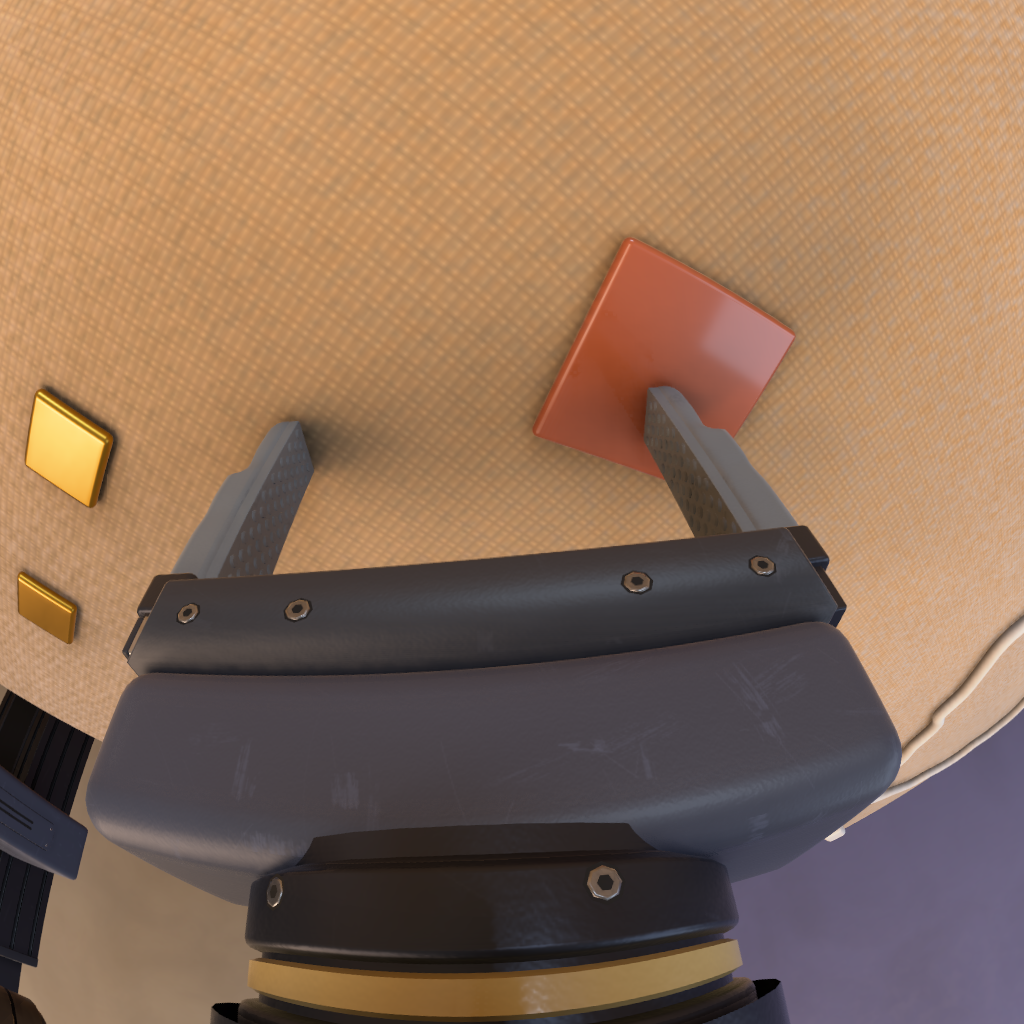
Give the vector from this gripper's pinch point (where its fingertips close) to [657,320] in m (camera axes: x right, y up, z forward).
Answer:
(0.056, 0.030, -0.019)

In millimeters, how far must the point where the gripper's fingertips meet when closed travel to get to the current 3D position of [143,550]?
153

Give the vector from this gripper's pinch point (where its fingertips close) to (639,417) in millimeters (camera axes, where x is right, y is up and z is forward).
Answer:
(54, 4, 1)

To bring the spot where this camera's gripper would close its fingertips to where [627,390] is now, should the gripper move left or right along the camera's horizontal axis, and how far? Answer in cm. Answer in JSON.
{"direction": "right", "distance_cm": 4.8}

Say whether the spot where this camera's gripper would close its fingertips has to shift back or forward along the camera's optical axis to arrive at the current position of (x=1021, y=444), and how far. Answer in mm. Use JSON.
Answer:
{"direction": "forward", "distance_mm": 32}

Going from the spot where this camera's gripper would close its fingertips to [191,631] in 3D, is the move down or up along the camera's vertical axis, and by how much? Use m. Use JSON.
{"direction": "down", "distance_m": 0.046}

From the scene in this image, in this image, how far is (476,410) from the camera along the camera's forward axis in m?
0.161

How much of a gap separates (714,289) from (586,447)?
0.216ft

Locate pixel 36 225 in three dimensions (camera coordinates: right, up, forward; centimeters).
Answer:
(-15.4, 9.3, 9.7)

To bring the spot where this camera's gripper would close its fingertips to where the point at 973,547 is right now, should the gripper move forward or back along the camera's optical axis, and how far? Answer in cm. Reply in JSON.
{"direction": "forward", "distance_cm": 8.1}

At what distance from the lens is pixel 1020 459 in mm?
200

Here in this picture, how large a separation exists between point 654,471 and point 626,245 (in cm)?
7.9

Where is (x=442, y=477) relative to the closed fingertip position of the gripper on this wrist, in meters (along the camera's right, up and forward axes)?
(-0.012, -0.015, 0.014)

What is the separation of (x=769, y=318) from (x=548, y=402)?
0.078 meters

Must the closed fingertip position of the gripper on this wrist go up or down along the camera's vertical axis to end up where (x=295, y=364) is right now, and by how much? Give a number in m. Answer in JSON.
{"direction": "up", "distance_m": 0.018}

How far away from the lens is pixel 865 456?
18.8 cm

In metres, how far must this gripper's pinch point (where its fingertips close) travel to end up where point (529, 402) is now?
0.019

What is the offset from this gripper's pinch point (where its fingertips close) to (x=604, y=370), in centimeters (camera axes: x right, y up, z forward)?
(4.0, 1.6, -1.0)

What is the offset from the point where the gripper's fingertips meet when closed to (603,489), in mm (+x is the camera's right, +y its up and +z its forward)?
(45, -19, 24)

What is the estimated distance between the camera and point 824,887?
3.531 ft
